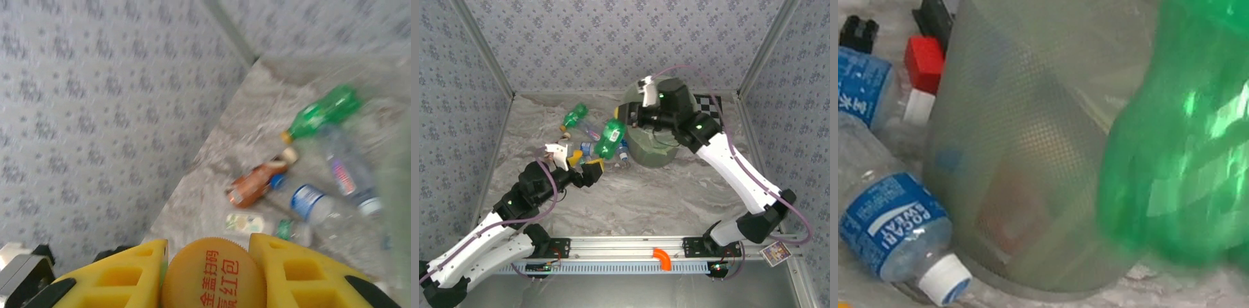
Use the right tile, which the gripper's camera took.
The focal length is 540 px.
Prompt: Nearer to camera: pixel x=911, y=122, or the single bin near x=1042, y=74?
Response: the single bin near x=1042, y=74

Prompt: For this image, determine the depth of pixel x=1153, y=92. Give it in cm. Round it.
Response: 10 centimeters

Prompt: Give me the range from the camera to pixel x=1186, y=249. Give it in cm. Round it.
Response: 9 centimeters

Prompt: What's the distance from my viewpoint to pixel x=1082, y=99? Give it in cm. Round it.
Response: 28 centimeters

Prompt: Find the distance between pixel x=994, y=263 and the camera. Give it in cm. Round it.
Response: 41 centimeters

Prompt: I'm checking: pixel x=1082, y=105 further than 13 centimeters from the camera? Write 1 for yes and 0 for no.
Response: 1

